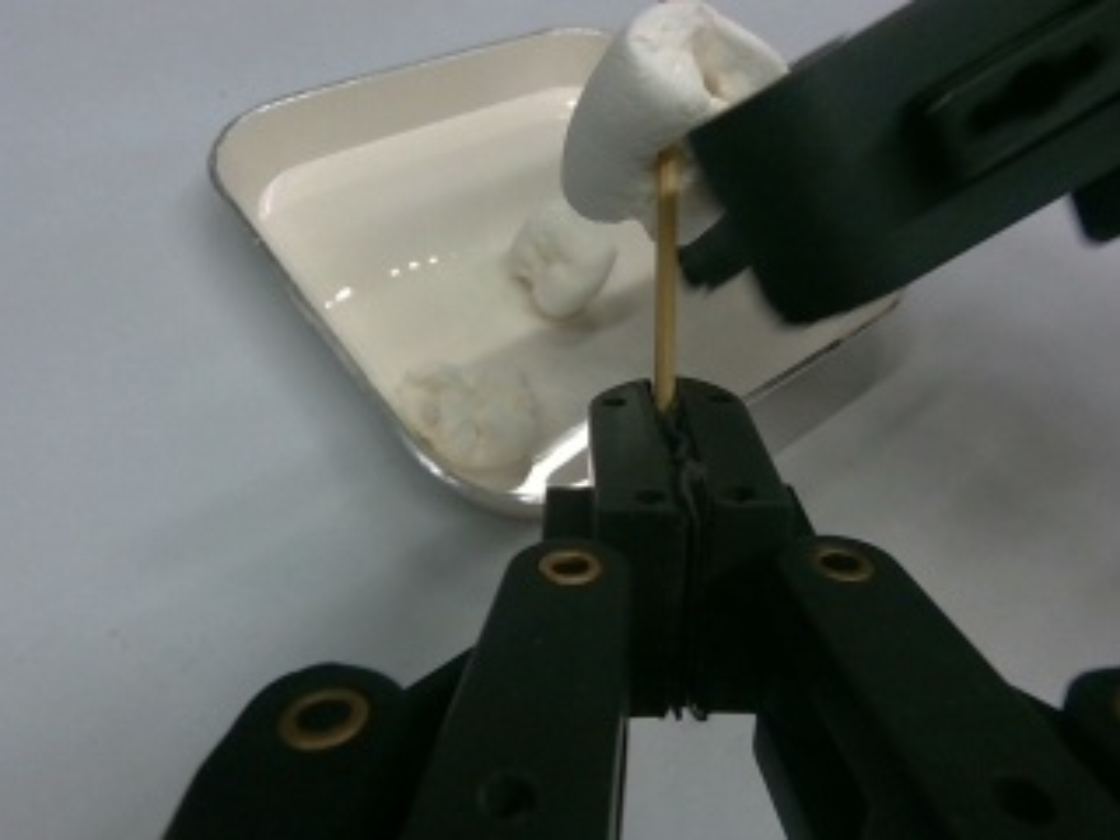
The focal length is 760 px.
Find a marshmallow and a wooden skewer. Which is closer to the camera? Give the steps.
Marshmallow: pixel (565, 253), depth: about 19.7 cm
Wooden skewer: pixel (666, 166), depth: about 10.4 cm
Compare the depths: 10.4 < 19.7
Closer to the camera: wooden skewer
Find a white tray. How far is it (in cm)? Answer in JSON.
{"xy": [383, 173], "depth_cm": 22.7}
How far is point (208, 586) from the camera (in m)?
0.150
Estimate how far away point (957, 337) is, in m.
0.223
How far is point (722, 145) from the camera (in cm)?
7.5
